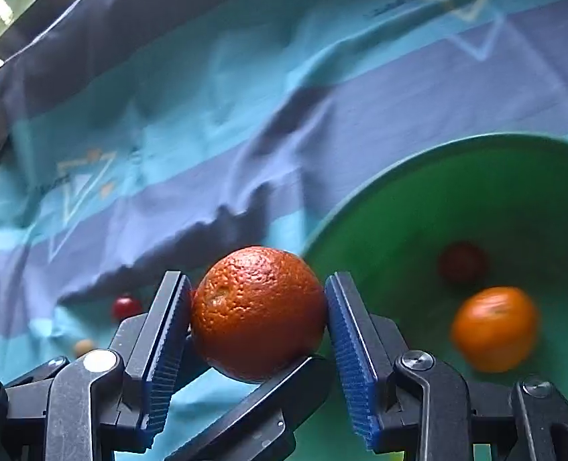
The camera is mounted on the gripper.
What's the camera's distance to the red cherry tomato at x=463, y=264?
229 millimeters
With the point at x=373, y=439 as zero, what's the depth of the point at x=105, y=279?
311 millimeters
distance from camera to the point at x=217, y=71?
515 millimeters
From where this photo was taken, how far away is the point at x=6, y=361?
448 millimeters
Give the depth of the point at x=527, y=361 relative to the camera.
193 millimeters
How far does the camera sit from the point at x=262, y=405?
97 millimeters
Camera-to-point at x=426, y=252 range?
253 millimeters
